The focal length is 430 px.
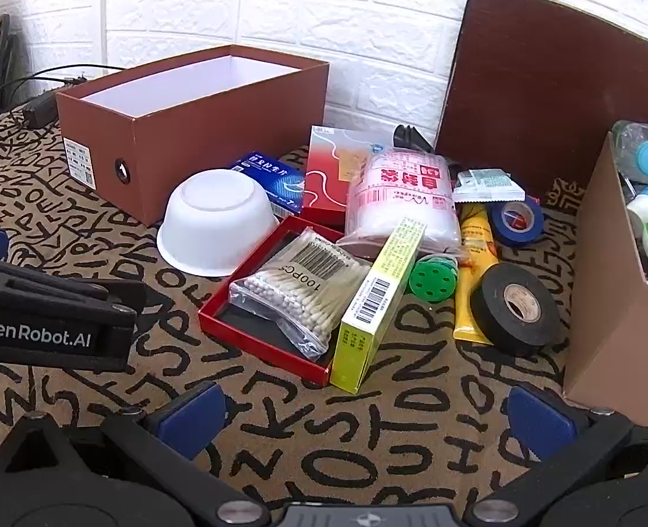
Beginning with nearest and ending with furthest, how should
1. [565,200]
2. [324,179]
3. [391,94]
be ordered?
[324,179] < [565,200] < [391,94]

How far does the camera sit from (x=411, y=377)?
0.932 feet

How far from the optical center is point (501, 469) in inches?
8.88

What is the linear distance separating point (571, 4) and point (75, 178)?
1.995ft

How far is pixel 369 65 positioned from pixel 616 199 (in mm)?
357

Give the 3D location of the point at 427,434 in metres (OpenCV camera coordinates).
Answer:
(0.063, 0.106, 0.249)

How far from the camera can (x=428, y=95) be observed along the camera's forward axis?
1.683 feet

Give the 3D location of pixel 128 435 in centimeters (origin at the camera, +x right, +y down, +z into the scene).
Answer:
(-4.0, 3.4, 7.7)

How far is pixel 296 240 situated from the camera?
13.56 inches

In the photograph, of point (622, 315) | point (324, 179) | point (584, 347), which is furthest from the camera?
point (324, 179)

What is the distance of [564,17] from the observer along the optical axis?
366mm

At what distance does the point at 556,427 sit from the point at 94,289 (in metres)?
0.144

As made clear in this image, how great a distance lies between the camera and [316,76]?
1.634ft

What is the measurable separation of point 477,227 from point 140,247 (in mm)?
305

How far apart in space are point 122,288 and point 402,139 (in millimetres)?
316

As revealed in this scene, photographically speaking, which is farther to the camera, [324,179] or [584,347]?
[324,179]

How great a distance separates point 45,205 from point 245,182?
248 mm

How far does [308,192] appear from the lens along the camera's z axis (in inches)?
15.30

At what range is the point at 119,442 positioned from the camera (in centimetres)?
7.4

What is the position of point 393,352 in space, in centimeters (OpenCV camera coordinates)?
(4.9, 6.3, 30.1)

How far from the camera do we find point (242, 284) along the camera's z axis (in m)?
0.313

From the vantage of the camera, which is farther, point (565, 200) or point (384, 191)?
point (565, 200)

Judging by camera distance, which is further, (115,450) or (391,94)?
(391,94)
